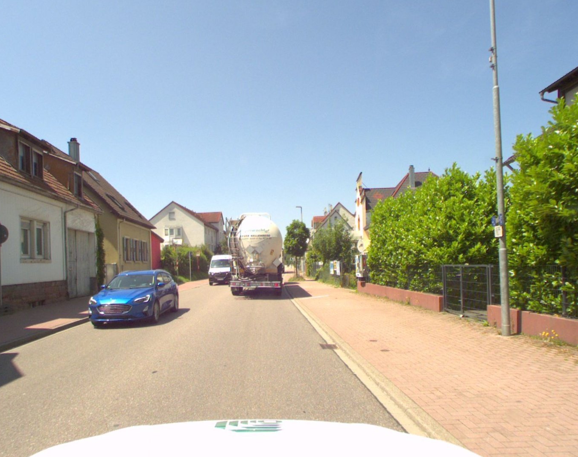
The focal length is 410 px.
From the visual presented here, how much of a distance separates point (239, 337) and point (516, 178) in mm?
5987

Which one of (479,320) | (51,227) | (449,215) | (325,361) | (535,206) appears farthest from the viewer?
(51,227)

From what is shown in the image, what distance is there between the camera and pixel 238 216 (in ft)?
61.1

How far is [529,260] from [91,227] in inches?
781

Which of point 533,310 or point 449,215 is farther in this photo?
point 449,215

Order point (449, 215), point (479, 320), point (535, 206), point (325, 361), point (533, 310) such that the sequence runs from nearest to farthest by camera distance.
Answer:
point (325, 361) < point (535, 206) < point (533, 310) < point (479, 320) < point (449, 215)

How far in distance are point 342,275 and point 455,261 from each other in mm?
13334

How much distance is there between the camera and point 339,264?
85.1 feet

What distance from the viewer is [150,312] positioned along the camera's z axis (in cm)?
1085

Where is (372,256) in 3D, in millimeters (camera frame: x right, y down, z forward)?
(3326, 1185, 17531)

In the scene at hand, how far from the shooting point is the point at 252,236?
18.1 metres

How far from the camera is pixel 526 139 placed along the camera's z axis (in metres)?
7.67

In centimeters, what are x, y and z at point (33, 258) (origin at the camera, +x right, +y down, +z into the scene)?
(-1015, 116, 1525)

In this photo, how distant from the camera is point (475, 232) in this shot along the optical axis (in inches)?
464

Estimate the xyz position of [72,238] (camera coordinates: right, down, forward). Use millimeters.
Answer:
(-10834, 486, 19490)

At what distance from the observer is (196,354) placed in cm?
691

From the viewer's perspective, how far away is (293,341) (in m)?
8.28

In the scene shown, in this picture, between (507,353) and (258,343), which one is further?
(258,343)

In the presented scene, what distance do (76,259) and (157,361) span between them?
15930mm

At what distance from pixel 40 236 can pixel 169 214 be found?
178 feet

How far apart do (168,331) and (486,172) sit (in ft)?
32.0

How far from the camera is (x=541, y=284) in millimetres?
7857

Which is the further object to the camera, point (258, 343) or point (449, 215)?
point (449, 215)
